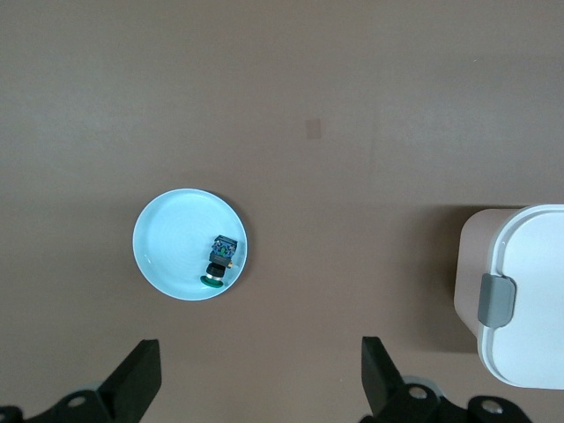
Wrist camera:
Give the horizontal offset in the image from the fingertips to the blue plate located at (179, 225). left: 6.4 inches
What distance separates the blue plate located at (179, 225) from the camera? 21.8 inches
